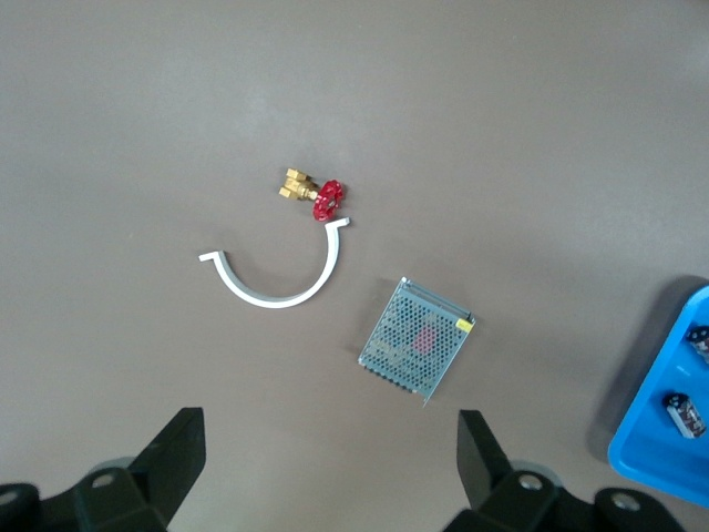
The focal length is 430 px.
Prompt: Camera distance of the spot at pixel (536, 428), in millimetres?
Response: Roughly 565 millimetres.

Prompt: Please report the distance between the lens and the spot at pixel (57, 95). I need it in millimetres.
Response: Estimated at 556 millimetres.

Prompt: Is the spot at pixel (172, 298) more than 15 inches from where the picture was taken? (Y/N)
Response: Y

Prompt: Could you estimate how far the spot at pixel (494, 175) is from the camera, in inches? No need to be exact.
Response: 20 inches from the camera.

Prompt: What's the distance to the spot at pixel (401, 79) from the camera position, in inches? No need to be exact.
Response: About 20 inches from the camera.

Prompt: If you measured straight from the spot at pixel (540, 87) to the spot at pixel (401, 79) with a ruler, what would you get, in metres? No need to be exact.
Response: Just about 0.16 metres.

